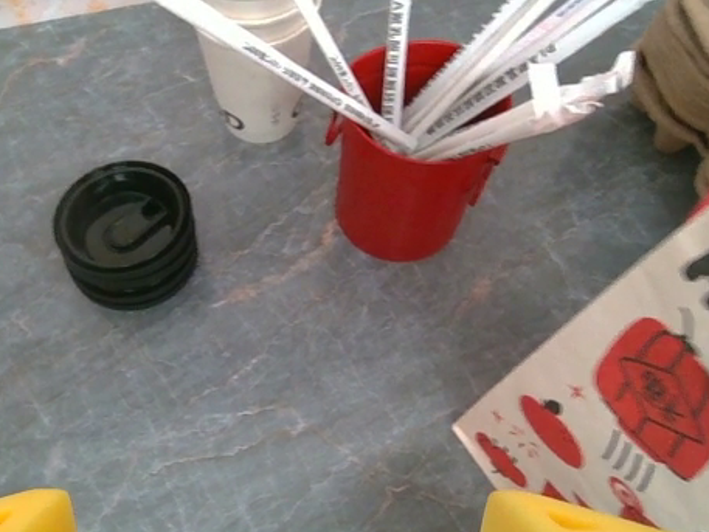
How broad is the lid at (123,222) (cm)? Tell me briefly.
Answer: Best guess: 8.5 cm.
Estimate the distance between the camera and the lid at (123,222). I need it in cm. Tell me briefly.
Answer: 40.6 cm or so.
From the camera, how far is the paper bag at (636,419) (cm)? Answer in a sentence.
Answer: That's 20.4 cm.
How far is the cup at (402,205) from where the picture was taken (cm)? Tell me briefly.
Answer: Close to 37.1 cm.
